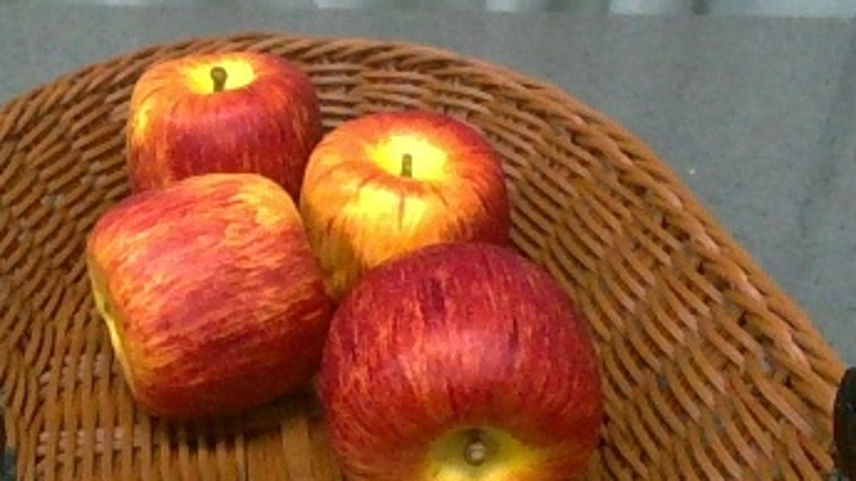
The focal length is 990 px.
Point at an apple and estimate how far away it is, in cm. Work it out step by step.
Pixel: (465, 380)
Edges: (331, 433), (592, 346)
Size in the image = √((592 − 331)² + (433 − 346)²) = 275 px
True size ≈ 6.6 cm
Depth = focal length × true size / size in the image = 990 × 6.6 / 275 = 23.8 cm
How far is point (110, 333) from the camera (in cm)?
27.8
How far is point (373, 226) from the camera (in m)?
0.29
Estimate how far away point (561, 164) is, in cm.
34.4
